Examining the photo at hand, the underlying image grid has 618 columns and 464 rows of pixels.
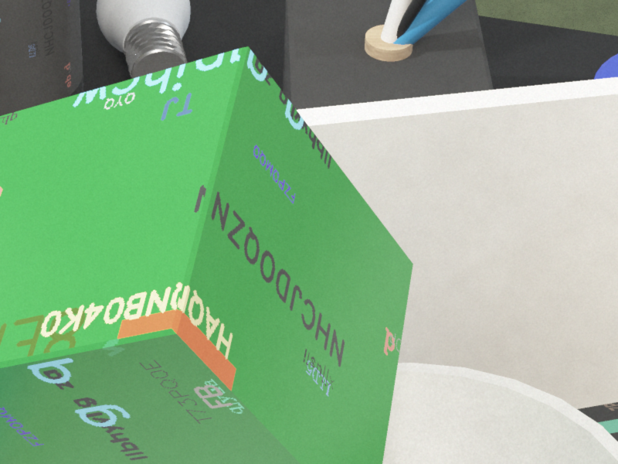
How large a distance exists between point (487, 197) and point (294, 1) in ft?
0.749

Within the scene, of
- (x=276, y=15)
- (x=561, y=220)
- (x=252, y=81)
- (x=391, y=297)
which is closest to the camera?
(x=252, y=81)

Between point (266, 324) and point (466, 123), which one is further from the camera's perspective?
point (466, 123)

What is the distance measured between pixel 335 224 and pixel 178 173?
46 millimetres

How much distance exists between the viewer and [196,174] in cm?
32.6

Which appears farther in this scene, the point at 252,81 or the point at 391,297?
the point at 391,297

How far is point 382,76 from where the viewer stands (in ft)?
2.163

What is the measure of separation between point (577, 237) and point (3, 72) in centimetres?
26.5

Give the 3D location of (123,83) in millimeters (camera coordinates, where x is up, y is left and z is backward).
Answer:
(31, 38, -357)

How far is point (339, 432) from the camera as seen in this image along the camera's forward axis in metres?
0.347

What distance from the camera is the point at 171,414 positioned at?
0.324m

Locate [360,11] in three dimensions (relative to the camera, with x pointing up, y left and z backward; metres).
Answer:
(0.088, -0.021, -0.696)

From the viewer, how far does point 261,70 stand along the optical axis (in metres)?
0.347

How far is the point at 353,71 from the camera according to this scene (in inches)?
26.04

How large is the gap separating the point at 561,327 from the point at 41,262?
24.1 cm

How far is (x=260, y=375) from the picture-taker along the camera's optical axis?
1.064 ft

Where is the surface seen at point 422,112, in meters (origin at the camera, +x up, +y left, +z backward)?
(0.032, -0.031, -0.472)

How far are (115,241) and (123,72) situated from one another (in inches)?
18.57

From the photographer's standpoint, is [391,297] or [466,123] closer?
[391,297]

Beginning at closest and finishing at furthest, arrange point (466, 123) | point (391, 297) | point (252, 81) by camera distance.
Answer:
point (252, 81), point (391, 297), point (466, 123)

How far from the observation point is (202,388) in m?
0.315

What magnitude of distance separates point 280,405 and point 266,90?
6.4 cm

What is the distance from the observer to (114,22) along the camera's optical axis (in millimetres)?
772
